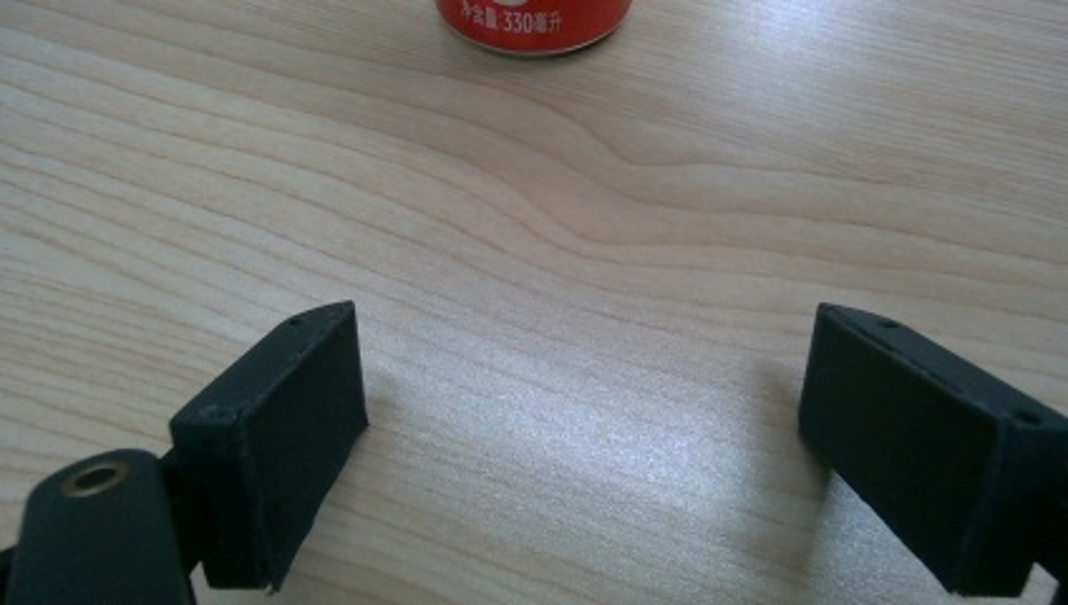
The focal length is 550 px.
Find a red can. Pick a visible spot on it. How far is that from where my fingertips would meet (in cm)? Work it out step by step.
Where the fingertips would meet: pixel (576, 333), depth: about 11.2 cm
Red can: pixel (517, 26), depth: about 13.8 cm
Forward = object depth - fingertip depth = 13.8 - 11.2 = 2.6 cm
Right of the fingertips: about -1.3 cm
Down from the fingertips: about -7.6 cm
Total distance = sqrt(forward^2 + right^2 + down^2) = sqrt(2.6^2 + (-1.3)^2 + (-7.6)^2) = 8.1 cm
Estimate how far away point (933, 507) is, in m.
0.065
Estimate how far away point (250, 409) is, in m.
0.060
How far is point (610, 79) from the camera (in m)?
0.145
